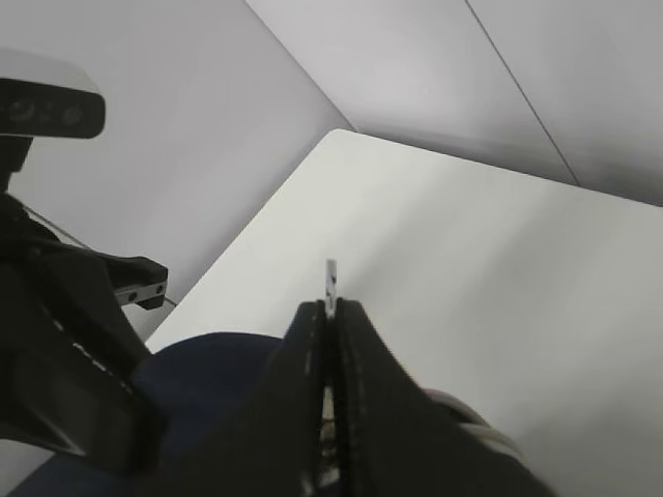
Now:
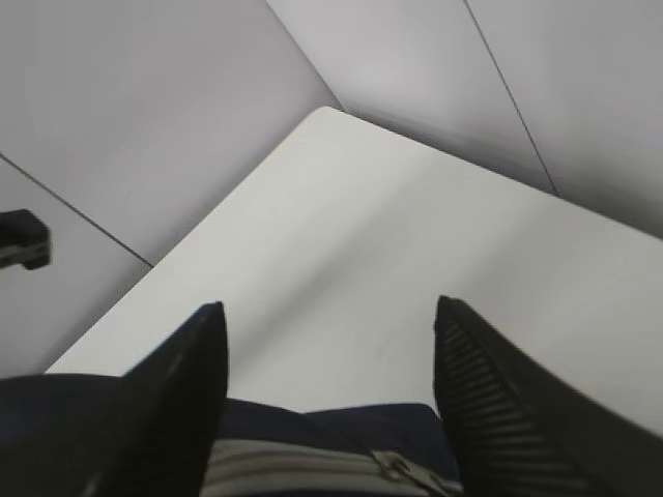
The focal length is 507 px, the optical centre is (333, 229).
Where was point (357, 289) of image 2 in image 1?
[381, 307]
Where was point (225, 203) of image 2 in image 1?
[245, 234]
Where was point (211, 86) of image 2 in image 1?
[223, 119]
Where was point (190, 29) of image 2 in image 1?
[198, 65]
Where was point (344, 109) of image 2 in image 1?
[356, 129]
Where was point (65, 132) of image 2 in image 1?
[84, 175]
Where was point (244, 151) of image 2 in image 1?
[261, 181]
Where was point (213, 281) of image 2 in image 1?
[237, 312]
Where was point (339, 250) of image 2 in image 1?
[360, 268]
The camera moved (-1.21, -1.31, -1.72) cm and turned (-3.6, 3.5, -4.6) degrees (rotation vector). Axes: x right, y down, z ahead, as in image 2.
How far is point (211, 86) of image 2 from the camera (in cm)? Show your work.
In image 1: (223, 119)
Lens distortion: small
Without the rotation = (223, 119) rotated by (3.6, -3.5, 4.6) degrees = (199, 73)
Disparity in y = 73 − 86 = -13 px
Pixels from centre = 73 − 229 = -156 px
Depth = (focal length × move down − pixels from centre × move ahead) / disparity = (507 × (-1.31) − (-156) × (-1.72)) / (-13) = (-664.17 − 268.32) / (-13) = -932.49 / (-13) = 71.7 cm
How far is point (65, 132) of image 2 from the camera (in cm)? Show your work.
In image 1: (84, 175)
Lens distortion: small
Without the rotation = (84, 175) rotated by (3.6, -3.5, 4.6) degrees = (48, 118)
Disparity in x = 48 − 65 = -17 px
Pixels from centre = 48 − 333 = -285 px
Depth = (focal length × move right − pixels from centre × move ahead) / disparity = (507 × (-1.21) − (-285) × (-1.72)) / (-17) = (-613.47 − 490.2) / (-17) = -1103.67 / (-17) = 64.9 cm
